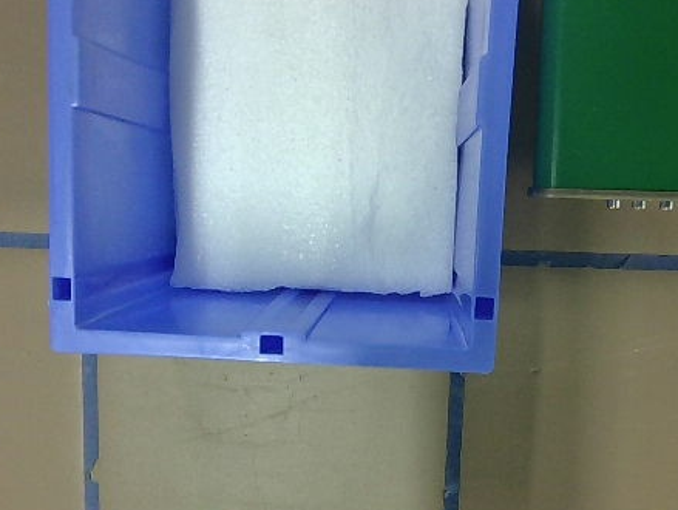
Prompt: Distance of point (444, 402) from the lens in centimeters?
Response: 46.1 cm

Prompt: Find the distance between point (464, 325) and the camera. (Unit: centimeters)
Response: 34.0 cm

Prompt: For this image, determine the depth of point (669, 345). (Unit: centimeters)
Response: 44.5 cm

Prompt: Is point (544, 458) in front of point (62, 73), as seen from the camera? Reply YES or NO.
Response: NO

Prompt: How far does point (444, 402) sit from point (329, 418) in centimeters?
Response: 7.6 cm

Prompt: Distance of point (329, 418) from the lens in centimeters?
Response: 46.9 cm

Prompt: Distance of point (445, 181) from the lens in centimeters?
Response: 41.6 cm

